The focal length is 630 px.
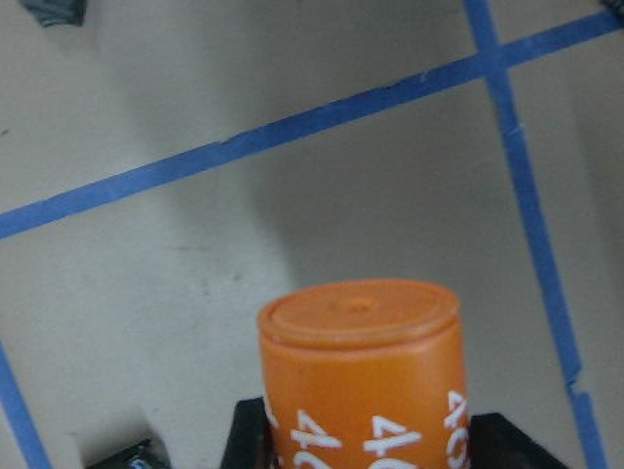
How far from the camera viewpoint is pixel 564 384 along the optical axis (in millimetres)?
296

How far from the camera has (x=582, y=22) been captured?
26.5 centimetres

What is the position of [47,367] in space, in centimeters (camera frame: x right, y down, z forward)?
(-11.9, 5.9, 28.9)

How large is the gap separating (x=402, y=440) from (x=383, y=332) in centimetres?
2.1

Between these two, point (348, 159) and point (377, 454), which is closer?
point (377, 454)

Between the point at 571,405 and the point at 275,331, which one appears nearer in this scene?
the point at 275,331

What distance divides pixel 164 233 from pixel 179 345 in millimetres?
52

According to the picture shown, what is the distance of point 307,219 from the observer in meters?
0.283

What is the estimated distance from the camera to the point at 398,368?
0.404 ft

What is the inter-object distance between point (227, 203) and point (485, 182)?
115mm

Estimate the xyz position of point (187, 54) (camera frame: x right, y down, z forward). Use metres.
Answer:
(-0.053, -0.076, 0.266)

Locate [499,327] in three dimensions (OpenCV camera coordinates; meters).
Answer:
(0.086, 0.043, 0.293)

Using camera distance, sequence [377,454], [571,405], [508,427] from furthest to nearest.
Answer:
1. [571,405]
2. [508,427]
3. [377,454]

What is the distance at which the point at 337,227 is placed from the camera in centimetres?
28.4

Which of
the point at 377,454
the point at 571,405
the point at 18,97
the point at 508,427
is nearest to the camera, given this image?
the point at 377,454

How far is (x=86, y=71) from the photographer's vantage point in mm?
266

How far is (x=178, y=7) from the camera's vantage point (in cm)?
26.3

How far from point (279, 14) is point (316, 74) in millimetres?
29

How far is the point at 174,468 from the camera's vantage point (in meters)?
0.303

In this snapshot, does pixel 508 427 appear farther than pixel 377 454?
Yes

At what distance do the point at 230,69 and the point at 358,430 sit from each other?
187 millimetres

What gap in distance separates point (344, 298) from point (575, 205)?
0.173 m

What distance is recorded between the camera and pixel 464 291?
29.1 cm
